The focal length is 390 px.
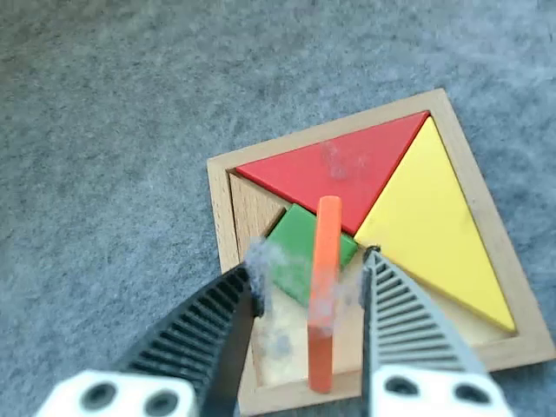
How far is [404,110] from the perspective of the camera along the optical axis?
0.186 m

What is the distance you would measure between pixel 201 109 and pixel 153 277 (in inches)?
3.85

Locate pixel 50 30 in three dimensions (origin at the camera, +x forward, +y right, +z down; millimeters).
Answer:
(281, -162, -127)

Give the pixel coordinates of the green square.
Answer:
(300,261)

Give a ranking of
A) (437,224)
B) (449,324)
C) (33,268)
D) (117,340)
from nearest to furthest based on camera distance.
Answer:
(449,324) → (437,224) → (117,340) → (33,268)

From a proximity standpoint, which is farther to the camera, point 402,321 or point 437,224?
point 437,224

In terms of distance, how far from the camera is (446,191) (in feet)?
0.550

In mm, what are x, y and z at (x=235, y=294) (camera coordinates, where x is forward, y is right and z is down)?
(112, -12, 25)

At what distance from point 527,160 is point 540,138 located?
1.2cm

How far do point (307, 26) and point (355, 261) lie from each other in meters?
0.142

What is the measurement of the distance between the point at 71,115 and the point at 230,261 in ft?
0.497

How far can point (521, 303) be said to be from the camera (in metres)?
0.148

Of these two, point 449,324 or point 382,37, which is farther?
point 382,37

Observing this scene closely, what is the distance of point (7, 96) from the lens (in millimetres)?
267

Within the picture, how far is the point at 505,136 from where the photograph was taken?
179 mm

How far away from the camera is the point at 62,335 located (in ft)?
0.637

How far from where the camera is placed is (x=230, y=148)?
0.212 meters

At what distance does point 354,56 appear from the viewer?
0.214 m
